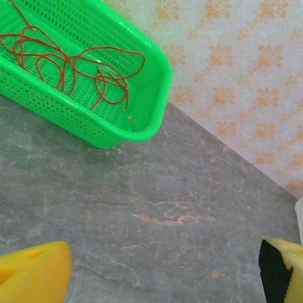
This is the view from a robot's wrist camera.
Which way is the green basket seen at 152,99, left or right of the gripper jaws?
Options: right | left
left
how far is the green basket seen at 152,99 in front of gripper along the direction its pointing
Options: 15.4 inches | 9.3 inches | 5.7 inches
15.4 inches
